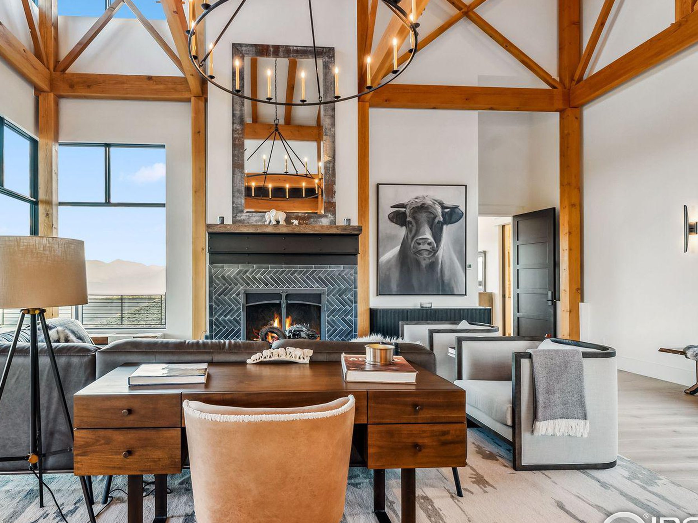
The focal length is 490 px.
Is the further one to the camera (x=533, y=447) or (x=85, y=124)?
(x=85, y=124)

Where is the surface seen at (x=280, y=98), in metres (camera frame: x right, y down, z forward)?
(-0.90, -2.10, 6.12)

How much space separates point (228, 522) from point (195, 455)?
22cm

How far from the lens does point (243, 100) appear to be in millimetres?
5883

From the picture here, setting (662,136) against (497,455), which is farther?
(662,136)

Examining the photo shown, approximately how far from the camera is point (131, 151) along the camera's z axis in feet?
21.4

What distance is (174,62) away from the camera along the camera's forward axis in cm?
618

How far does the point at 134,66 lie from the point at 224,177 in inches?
87.4

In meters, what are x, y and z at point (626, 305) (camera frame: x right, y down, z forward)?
(3.30, 0.51, 6.42)

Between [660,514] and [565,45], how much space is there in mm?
6451

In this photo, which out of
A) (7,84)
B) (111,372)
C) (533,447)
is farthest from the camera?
(7,84)

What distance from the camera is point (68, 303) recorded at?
6.41 ft

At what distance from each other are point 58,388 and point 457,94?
622cm

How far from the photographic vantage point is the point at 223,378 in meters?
2.01

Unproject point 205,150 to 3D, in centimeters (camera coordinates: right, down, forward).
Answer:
(-187, -145, 608)

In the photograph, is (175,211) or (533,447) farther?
(175,211)

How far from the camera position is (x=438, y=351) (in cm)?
423

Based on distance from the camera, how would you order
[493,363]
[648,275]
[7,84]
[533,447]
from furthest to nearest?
[648,275] > [7,84] > [493,363] > [533,447]

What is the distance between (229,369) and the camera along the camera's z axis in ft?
7.19

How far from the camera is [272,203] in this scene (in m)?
5.99

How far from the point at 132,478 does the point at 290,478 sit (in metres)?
0.75

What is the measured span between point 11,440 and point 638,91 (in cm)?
701

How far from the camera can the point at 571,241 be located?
7.16 metres
